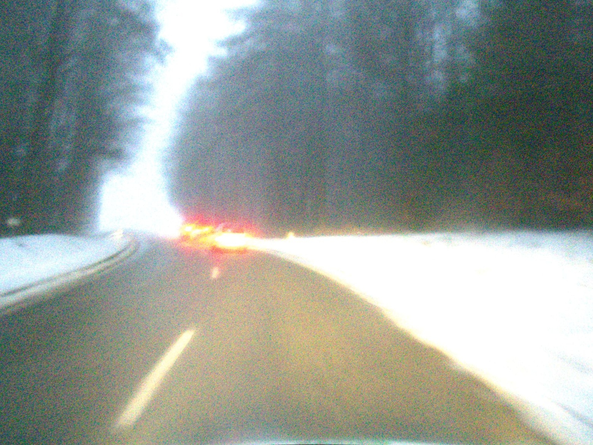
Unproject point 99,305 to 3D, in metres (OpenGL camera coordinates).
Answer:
(-3.41, -1.36, -10.47)

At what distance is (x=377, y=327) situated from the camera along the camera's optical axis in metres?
8.49

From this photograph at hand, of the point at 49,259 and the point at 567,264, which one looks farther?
the point at 49,259

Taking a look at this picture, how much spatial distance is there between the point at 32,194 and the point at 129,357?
82.3ft

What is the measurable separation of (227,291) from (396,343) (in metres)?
5.99

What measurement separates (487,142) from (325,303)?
32.5 feet

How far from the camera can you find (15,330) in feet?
26.8

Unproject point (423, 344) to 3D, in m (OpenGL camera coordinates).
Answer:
(1.57, -1.43, -7.36)

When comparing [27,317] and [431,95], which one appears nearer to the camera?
[27,317]

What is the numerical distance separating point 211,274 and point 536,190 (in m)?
9.07

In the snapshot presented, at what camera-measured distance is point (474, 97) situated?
18.7 metres

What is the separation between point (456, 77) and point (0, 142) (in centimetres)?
1744

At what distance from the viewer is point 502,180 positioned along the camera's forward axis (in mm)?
17090

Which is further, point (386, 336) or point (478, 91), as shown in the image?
point (478, 91)

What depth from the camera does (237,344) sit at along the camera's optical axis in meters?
7.22

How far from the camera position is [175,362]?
6.51 meters

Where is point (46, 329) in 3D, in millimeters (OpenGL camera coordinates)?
(-3360, -1369, -8162)

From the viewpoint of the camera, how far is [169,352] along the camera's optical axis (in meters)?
6.71

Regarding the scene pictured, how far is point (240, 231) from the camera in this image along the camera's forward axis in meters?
29.5

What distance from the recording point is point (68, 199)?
1642 inches

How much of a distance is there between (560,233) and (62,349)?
1051cm

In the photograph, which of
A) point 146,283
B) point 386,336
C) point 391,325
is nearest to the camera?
point 386,336

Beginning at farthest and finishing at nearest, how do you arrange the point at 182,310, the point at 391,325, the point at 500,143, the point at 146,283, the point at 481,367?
the point at 500,143
the point at 146,283
the point at 182,310
the point at 391,325
the point at 481,367
